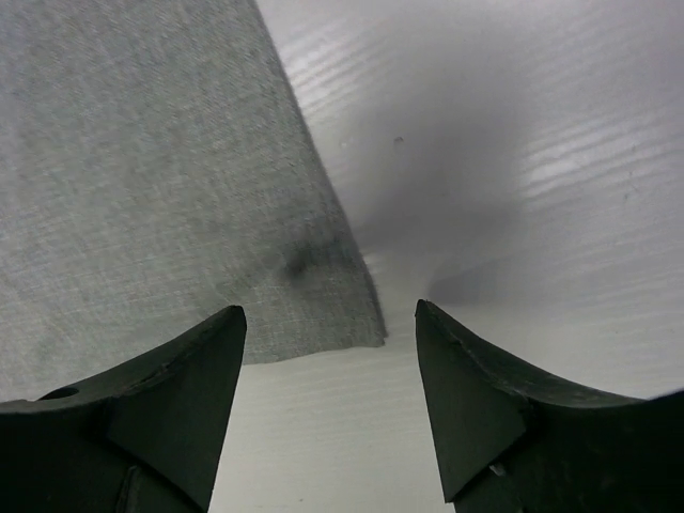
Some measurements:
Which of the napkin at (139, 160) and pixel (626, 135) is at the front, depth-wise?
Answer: pixel (626, 135)
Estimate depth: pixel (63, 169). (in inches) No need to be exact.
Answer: 7
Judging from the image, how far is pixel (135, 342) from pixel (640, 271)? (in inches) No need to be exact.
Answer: 8
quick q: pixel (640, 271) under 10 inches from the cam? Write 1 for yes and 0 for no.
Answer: 1
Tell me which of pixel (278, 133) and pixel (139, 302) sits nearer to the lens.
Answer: pixel (278, 133)
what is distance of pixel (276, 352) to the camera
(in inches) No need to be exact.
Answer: 7
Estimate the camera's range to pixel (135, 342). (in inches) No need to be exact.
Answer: 8
